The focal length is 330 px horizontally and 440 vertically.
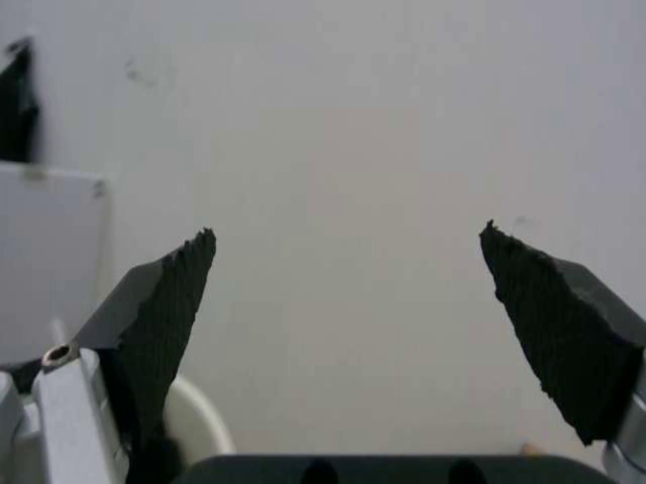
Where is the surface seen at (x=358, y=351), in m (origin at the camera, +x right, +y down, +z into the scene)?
(0.070, 0.162, 0.650)

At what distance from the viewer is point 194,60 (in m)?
0.808

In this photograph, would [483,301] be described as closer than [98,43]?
Yes

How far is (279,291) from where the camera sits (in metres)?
0.725

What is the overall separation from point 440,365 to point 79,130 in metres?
1.152

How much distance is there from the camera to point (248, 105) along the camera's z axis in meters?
0.743

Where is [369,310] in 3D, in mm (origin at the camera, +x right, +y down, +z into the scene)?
(91, 97, 636)

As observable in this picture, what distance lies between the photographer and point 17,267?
30.33 inches

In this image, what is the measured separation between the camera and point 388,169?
610 mm

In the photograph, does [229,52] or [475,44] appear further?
[229,52]

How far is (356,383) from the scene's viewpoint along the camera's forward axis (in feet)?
2.148

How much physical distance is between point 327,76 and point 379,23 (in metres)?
0.121

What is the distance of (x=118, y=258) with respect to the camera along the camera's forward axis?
0.962 meters

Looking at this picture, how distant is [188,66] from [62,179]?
0.365 m

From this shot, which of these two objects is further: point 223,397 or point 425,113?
point 223,397

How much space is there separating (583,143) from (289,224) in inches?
20.37

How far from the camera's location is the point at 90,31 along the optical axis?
98.0 centimetres

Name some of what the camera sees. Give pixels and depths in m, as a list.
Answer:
- wall [346,269]: 0.654 m
